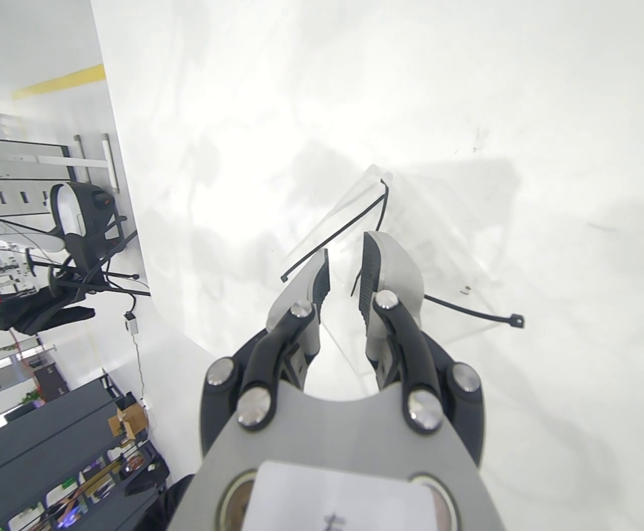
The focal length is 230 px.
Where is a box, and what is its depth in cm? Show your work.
Pixel: (131, 421)
Endpoints: (125, 408), (132, 439)
Apparent span = √((132 - 125)² + (439 - 408)²) = 32 px
True span ≈ 43.8 cm
Depth = focal length · true span / apparent span = 230 · 43.8 / 32 = 314.8 cm
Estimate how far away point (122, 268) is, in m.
2.41
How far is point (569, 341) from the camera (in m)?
0.12
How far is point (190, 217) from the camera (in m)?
0.28
